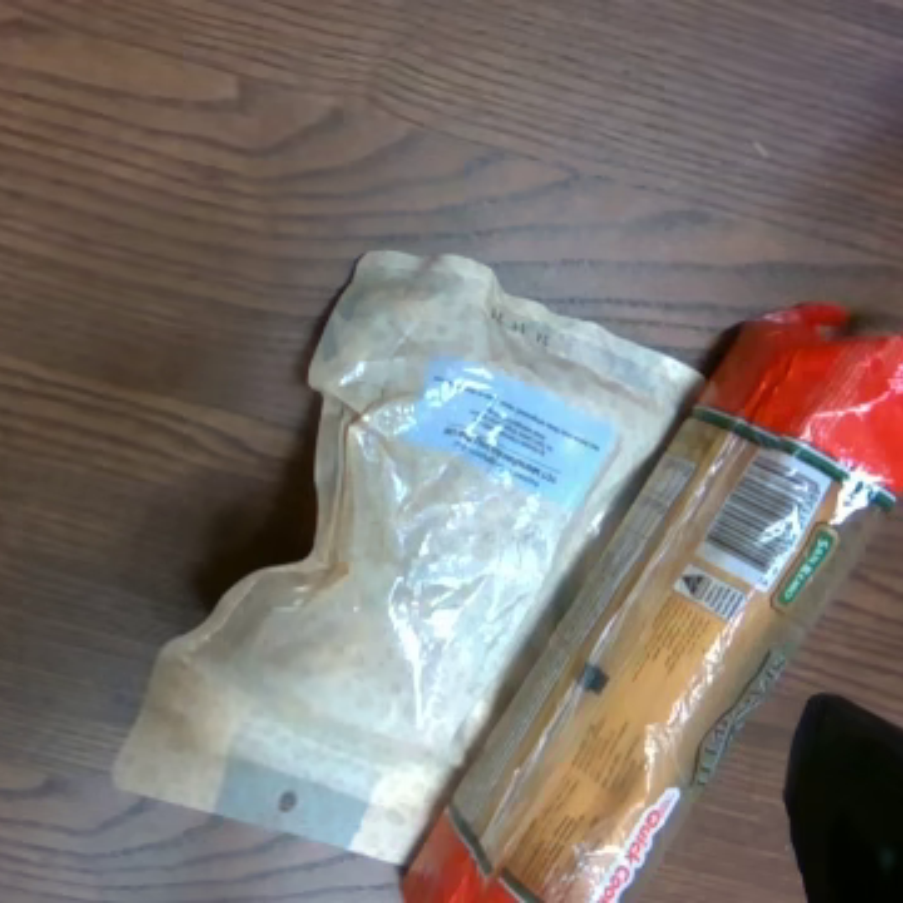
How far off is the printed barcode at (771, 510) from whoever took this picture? 10.6 inches
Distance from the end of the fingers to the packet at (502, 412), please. 8.0 inches
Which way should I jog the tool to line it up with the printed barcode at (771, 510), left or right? Right
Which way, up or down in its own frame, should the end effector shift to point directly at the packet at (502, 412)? Down
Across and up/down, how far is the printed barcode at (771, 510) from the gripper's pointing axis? Right by 5.6 inches, down by 2.5 inches
